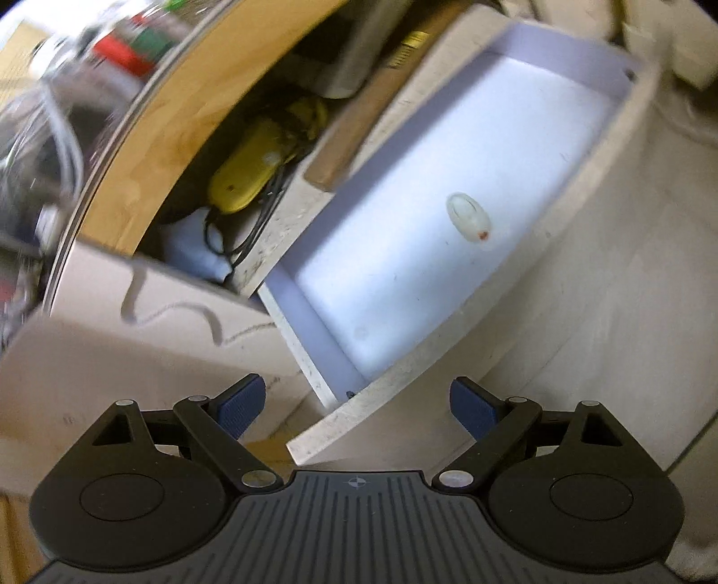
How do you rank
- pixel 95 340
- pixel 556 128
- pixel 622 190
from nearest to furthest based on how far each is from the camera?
pixel 622 190 → pixel 95 340 → pixel 556 128

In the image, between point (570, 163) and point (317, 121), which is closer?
point (570, 163)

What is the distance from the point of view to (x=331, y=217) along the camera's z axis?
15.12 inches

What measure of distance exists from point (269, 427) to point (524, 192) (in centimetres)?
46.0

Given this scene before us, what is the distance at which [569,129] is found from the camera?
0.247m

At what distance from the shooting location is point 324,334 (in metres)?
0.324

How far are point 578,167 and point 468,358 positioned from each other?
205mm

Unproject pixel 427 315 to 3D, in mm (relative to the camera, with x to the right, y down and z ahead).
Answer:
(61, 11, 286)

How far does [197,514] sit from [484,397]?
96 mm

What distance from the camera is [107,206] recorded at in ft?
0.562

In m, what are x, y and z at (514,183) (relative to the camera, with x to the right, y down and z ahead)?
(0.145, -0.109, 0.270)

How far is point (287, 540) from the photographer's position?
44 mm

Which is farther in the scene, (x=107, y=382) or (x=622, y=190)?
(x=107, y=382)

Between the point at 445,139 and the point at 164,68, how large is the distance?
285 mm

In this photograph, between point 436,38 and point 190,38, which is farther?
point 436,38

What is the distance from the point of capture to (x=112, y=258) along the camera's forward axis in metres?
0.192

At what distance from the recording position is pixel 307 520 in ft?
0.162

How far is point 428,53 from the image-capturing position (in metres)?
0.255

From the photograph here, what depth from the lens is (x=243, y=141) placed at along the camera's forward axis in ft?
0.908

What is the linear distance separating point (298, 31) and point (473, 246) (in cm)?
22.2

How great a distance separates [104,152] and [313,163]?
168 millimetres

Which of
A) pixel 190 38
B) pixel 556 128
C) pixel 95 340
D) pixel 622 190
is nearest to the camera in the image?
pixel 190 38

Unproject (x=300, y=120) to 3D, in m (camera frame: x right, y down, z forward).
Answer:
(-0.053, -0.172, 0.281)
